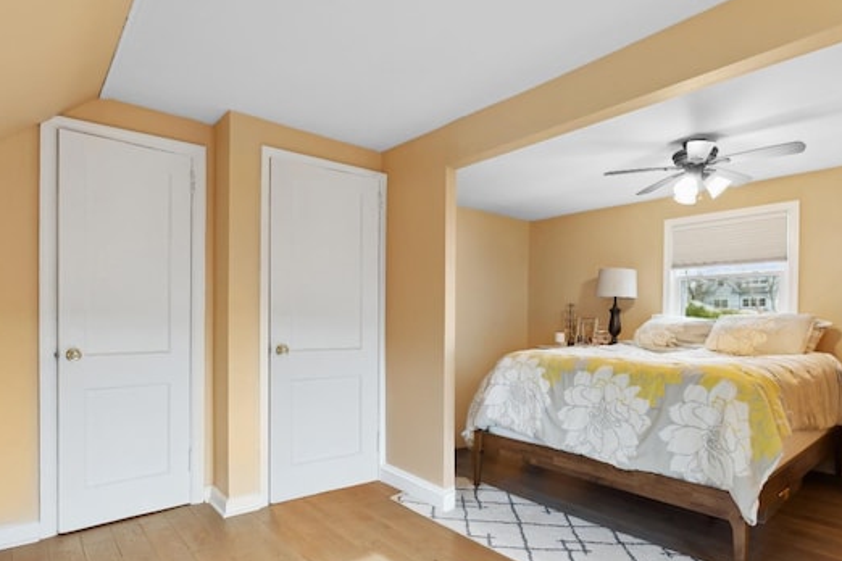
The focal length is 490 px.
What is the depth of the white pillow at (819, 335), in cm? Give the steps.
Opposite edges: (825, 320), (805, 352)
Real size ≈ 27.4 cm
Size in pixels = √((825 − 805)² + (352 − 320)²) = 38 px
Distance from the camera = focal length × real size ÷ size in pixels = 490 × 27.4 ÷ 38 = 353.3 cm
